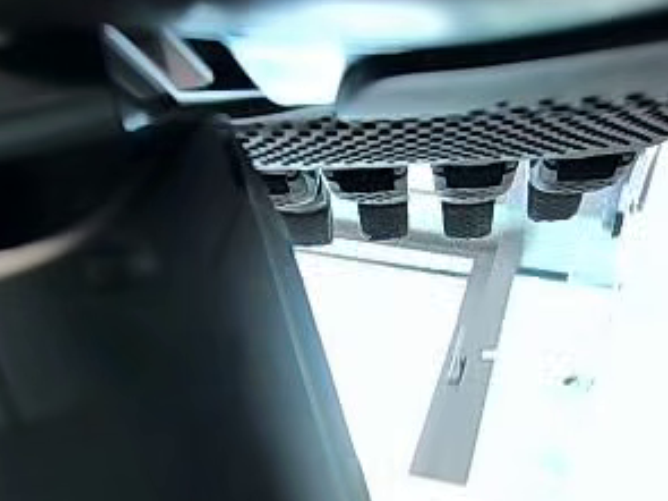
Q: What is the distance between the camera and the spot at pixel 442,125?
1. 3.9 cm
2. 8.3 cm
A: 2
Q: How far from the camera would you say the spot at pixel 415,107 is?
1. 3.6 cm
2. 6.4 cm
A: 2
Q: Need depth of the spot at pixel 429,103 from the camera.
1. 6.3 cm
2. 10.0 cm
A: 1
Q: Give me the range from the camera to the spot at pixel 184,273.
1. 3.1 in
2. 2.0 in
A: 2
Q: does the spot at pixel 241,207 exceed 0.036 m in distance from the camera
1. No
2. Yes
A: 2
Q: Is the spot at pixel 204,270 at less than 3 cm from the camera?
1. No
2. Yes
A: 1
